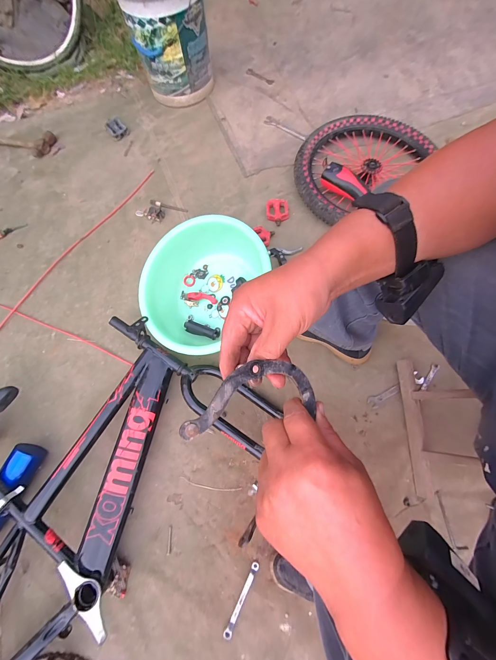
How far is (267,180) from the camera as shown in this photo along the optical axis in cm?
100.1

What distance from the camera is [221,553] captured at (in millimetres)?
594

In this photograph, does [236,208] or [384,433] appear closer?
[384,433]

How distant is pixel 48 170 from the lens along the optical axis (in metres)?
1.02

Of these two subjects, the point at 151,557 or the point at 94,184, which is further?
the point at 94,184

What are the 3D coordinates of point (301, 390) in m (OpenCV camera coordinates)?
(0.049, 0.055, 0.242)

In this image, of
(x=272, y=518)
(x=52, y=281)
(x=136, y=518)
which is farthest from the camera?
(x=52, y=281)

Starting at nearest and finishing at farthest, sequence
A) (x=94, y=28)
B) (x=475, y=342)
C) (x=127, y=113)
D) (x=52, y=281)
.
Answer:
(x=475, y=342) < (x=52, y=281) < (x=127, y=113) < (x=94, y=28)

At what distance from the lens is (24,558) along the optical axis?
1.983 ft

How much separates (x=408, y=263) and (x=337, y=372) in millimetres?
516

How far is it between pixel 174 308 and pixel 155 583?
25.46 inches

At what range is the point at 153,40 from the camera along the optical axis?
0.93 meters

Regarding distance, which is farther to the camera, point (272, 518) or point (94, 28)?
point (94, 28)

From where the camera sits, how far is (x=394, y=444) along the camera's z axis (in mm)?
664

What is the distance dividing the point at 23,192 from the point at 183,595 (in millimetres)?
1348

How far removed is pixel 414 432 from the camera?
65.0 cm

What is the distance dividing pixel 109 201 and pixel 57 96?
64.5cm

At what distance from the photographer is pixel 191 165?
3.355 ft

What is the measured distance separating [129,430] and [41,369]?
35.5cm

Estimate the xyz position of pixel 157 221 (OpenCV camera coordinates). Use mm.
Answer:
(-312, -374, 919)

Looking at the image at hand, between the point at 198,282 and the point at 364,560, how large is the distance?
0.74m

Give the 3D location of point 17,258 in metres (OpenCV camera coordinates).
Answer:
(-0.762, -0.236, 0.883)

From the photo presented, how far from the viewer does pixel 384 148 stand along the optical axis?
94.4 centimetres
